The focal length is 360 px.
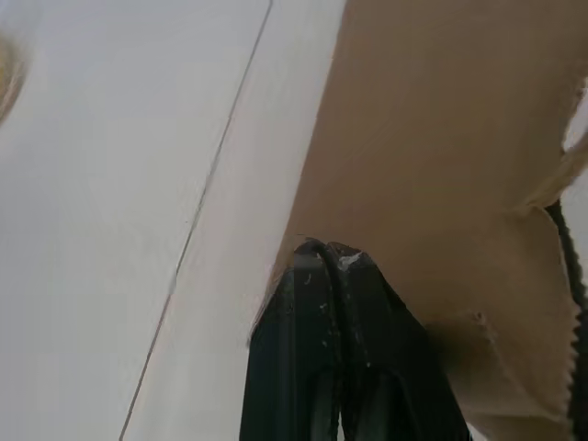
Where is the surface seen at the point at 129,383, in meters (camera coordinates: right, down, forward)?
(-0.097, 0.095, 0.212)

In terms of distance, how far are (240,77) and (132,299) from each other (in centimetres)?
17.1

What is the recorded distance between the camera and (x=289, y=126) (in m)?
0.238

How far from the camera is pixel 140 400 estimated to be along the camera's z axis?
0.207m

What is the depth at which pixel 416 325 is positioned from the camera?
0.064 metres

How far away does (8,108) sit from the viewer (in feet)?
1.074

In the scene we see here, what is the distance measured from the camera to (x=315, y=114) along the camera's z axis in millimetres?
233

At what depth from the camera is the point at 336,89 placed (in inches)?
9.03

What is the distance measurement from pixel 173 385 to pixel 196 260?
0.072 m

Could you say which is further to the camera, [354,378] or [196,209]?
[196,209]

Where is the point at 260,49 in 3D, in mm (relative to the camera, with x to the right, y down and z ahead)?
(-25, -129, 268)

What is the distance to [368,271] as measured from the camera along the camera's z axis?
0.240 ft

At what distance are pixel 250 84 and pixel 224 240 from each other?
0.379 ft

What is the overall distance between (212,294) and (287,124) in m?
0.119

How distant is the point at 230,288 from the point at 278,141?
3.86 inches

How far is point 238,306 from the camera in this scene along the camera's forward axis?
0.685ft

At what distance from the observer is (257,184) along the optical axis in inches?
9.09

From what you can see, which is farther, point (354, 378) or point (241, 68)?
point (241, 68)

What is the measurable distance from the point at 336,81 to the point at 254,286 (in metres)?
0.139

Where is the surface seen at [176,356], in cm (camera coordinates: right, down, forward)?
(-6.8, 7.8, 20.9)
